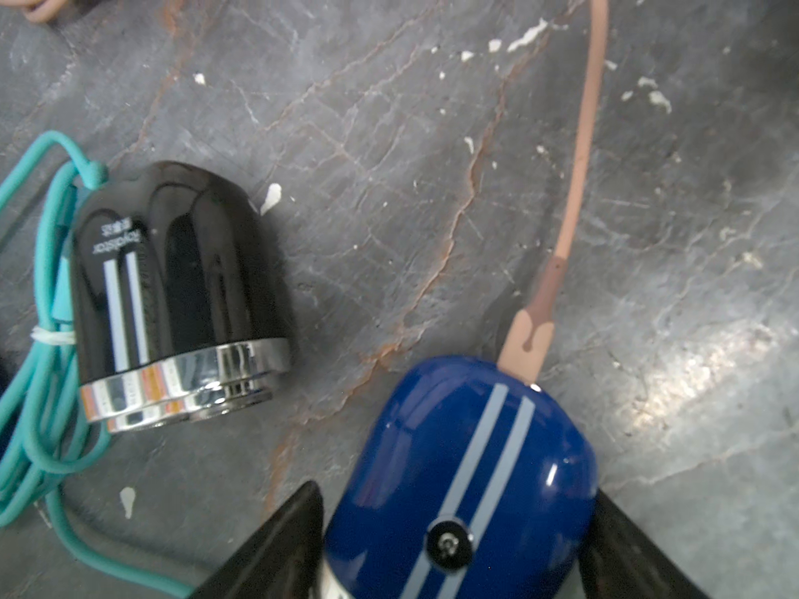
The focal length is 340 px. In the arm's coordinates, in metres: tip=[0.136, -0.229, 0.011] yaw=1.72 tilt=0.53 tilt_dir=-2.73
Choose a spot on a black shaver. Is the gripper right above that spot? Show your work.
Black shaver: pixel (180, 290)
Spot straight below the gripper: (448, 492)
Error right in the image: about -0.068 m
Error up in the image: about 0.054 m
Image right, in the arm's axes = (cos(yaw), sin(yaw)) = (cos(1.72), sin(1.72)) = (-0.149, 0.989)
Image up, in the arm's axes = (-sin(yaw), cos(yaw)) = (-0.989, -0.149)
Move = error right * image right + error up * image up = -0.068 * (-0.149, 0.989) + 0.054 * (-0.989, -0.149) = (-0.043, -0.075) m
Target = tip + move = (0.136, -0.229) + (-0.043, -0.075) = (0.093, -0.304) m
Distance to move = sqrt((-0.043)^2 + (-0.075)^2) = 0.086 m
Lined up (within 0.02 m)? 0.086 >= 0.02, so no
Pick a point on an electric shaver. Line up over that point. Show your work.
Electric shaver: pixel (466, 446)
Spot straight below the gripper: (448, 492)
Error right in the image: about 0.007 m
Error up in the image: about 0.020 m
Image right, in the arm's axes = (cos(yaw), sin(yaw)) = (cos(1.72), sin(1.72)) = (-0.149, 0.989)
Image up, in the arm's axes = (-sin(yaw), cos(yaw)) = (-0.989, -0.149)
Move = error right * image right + error up * image up = 0.007 * (-0.149, 0.989) + 0.020 * (-0.989, -0.149) = (-0.021, 0.004) m
Target = tip + move = (0.136, -0.229) + (-0.021, 0.004) = (0.115, -0.225) m
Distance to move = sqrt((-0.021)^2 + 0.004^2) = 0.021 m
Lined up before the move (within 0.02 m)? 0.021 >= 0.02, so no
